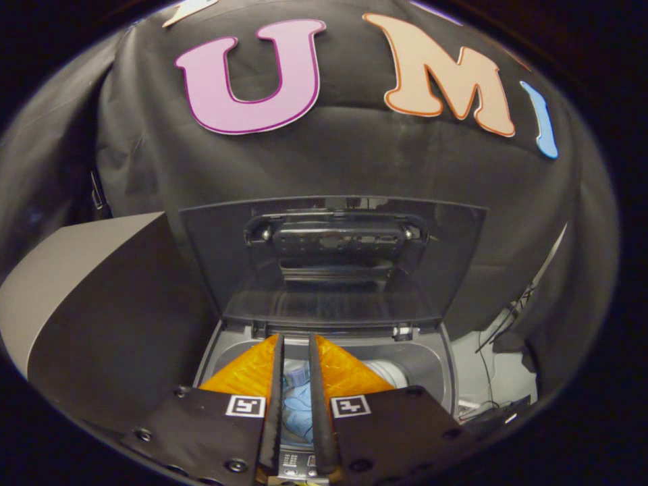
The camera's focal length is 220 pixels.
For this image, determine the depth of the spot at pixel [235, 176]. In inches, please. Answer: About 15.4 in
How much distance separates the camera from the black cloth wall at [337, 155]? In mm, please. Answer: About 358 mm
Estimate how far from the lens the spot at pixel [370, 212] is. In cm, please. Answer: About 22.2 cm
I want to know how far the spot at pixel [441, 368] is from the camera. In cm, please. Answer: About 23.8 cm
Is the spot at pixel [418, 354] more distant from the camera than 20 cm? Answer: Yes
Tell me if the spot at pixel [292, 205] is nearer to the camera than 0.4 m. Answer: Yes
